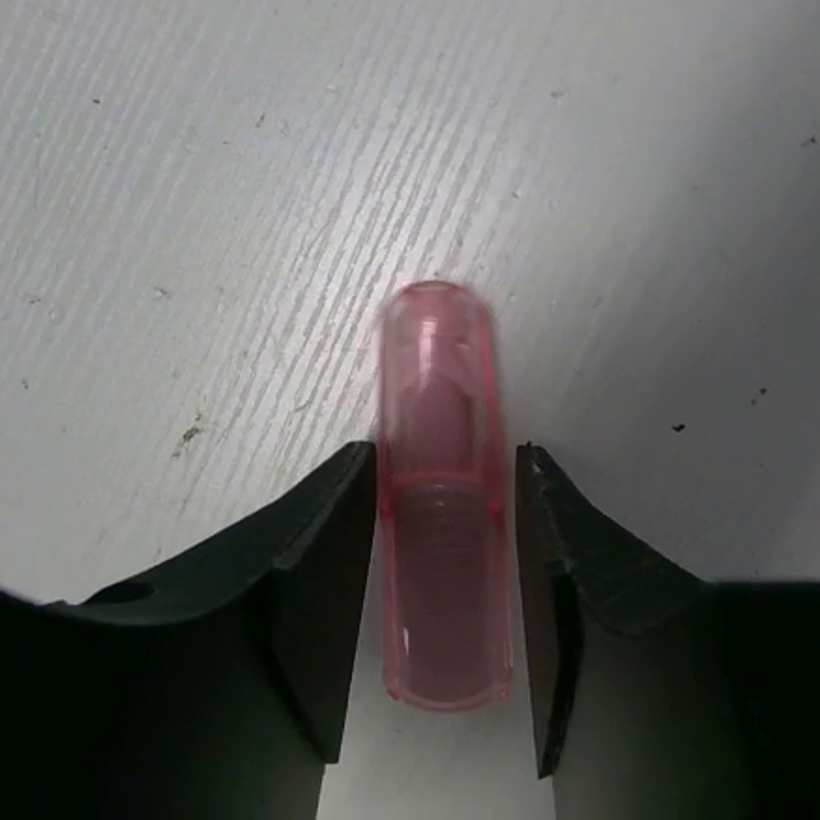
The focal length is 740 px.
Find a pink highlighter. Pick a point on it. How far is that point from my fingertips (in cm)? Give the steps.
Where the fingertips would meet: at (442, 460), depth ≈ 14.9 cm
Pink highlighter: at (448, 646), depth ≈ 14.8 cm
Ahead = object depth - fingertip depth = 14.8 - 14.9 = -0.1 cm
Right of the fingertips ≈ 0.1 cm
Down from the fingertips ≈ 3.7 cm
Distance = √(ahead² + right² + down²) = √((-0.1)² + 0.1² + 3.7²) = 3.7 cm
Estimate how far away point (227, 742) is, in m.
0.067
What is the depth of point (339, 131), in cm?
14.8
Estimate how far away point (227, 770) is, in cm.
7.0
